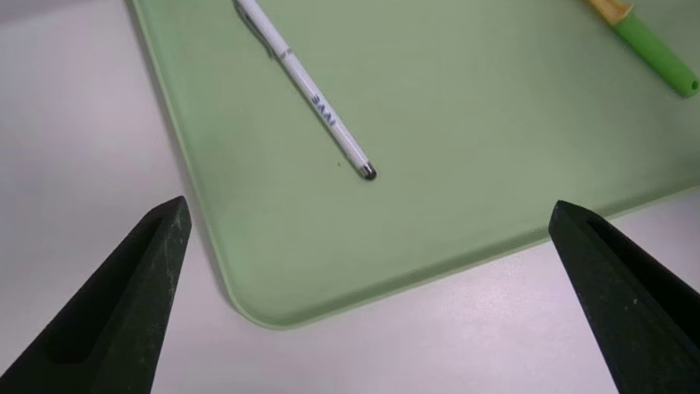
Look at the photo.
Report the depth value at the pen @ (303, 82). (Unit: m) ~0.300 meters
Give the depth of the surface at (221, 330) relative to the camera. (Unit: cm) ~29.3 centimeters
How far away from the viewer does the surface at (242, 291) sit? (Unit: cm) ~29.5 centimeters
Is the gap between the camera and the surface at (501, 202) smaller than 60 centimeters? Yes
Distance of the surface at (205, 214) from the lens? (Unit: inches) ~11.4 inches
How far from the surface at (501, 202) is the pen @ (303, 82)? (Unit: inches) ~5.9 inches
